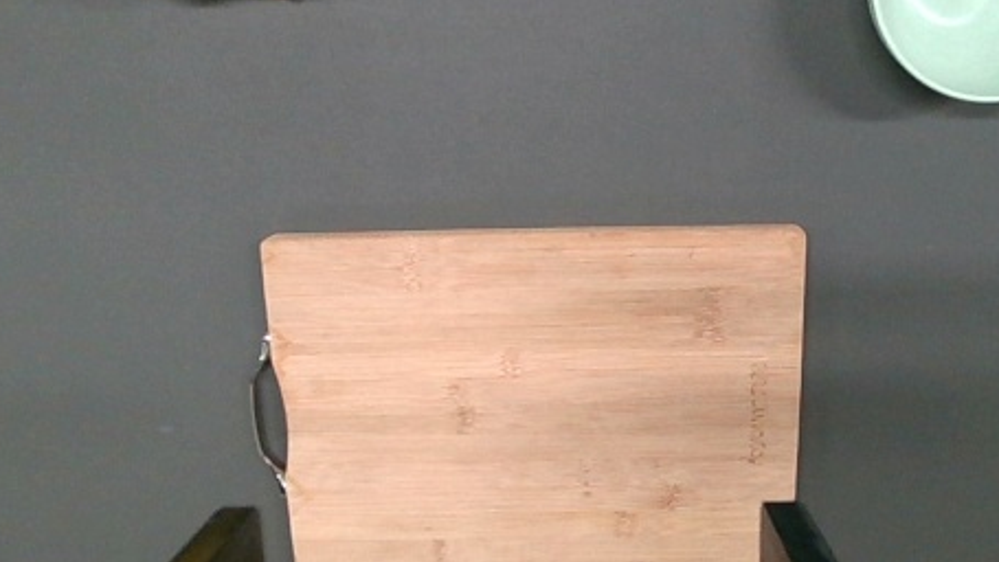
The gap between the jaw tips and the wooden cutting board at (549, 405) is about 0.375 metres.
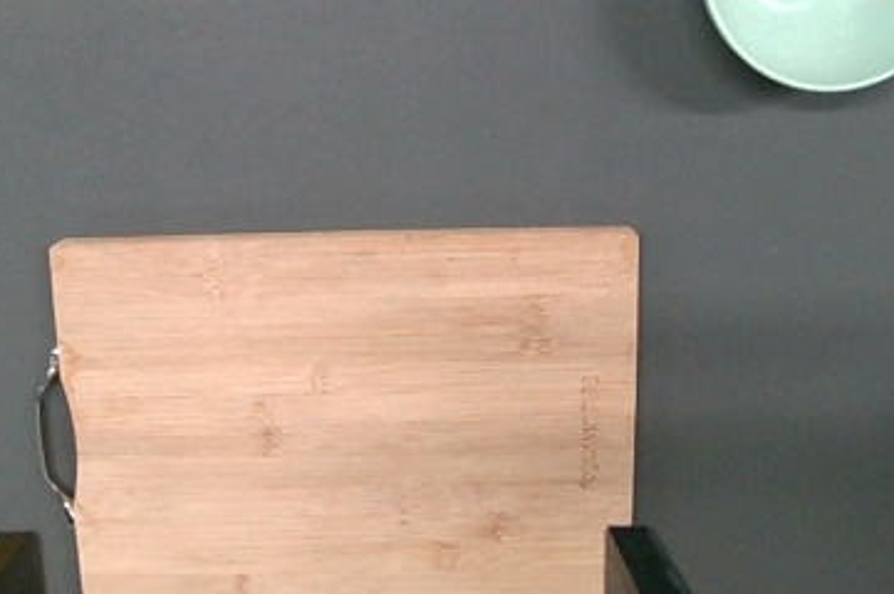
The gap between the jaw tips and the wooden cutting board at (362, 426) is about 0.395 metres.
